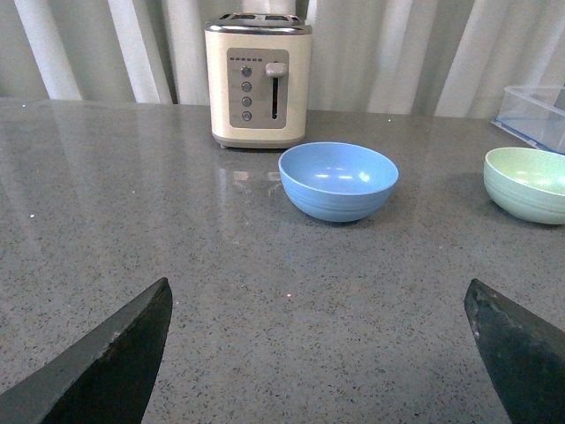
The blue bowl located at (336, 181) sits 37.2 cm from the gripper's fingertips.
